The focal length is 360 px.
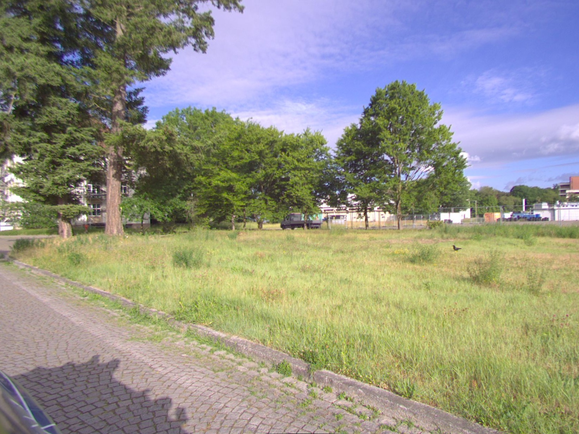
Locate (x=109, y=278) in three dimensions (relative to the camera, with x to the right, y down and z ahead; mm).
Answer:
(-4366, 1452, 9007)

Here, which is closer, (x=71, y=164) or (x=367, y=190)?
(x=71, y=164)

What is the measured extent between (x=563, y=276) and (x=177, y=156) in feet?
64.6

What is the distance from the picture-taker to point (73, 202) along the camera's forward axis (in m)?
26.0

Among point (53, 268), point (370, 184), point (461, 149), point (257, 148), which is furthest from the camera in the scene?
point (257, 148)

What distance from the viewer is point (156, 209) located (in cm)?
2434

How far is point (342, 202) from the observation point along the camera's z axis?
3239 cm

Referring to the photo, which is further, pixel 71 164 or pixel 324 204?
pixel 324 204

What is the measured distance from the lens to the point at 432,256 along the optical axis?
35.1 feet

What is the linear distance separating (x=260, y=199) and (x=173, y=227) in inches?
418

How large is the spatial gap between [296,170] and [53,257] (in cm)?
2339

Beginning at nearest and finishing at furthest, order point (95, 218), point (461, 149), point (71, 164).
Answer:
1. point (71, 164)
2. point (461, 149)
3. point (95, 218)

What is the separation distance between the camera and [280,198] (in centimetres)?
3814

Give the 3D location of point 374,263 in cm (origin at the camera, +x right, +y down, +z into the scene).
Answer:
(260, 139, 1088)

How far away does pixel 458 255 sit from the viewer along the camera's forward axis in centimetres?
1242

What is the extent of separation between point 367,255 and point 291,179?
25.6 meters

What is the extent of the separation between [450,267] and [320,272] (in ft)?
12.5

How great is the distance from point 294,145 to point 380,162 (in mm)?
8300

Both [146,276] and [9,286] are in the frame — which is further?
[9,286]

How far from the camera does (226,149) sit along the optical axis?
115 feet

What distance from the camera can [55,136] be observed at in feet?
71.1

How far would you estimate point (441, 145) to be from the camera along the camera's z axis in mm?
26798

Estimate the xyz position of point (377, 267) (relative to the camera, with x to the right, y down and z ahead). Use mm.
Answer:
(2491, 1396, 10126)
